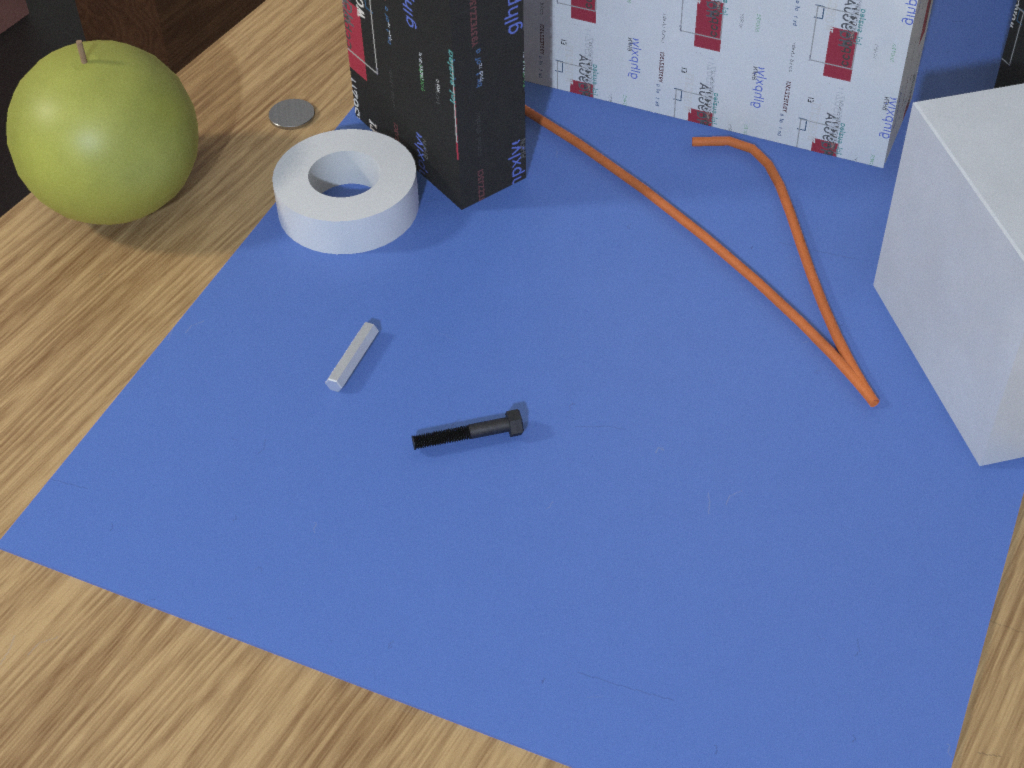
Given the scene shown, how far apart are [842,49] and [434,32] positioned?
7.03 inches

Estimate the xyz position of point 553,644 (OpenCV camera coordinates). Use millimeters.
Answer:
(14, 90, 520)

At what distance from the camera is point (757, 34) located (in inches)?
26.17

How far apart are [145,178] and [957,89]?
38.4 cm

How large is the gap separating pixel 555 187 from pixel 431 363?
12.1 centimetres

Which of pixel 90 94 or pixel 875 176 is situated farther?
pixel 875 176

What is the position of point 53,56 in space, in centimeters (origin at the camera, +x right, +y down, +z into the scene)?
(-19.4, -13.9, 63.9)

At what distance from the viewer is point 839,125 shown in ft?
2.233

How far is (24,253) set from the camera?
0.663m

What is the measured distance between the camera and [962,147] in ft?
1.792

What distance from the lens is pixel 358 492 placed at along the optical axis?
22.32 inches

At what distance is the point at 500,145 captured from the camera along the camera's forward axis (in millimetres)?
663

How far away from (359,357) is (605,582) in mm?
144

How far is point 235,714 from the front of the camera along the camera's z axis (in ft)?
1.659

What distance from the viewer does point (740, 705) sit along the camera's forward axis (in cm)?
50.3

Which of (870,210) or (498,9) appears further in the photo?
(870,210)

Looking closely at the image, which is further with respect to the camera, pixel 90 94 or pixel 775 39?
pixel 775 39
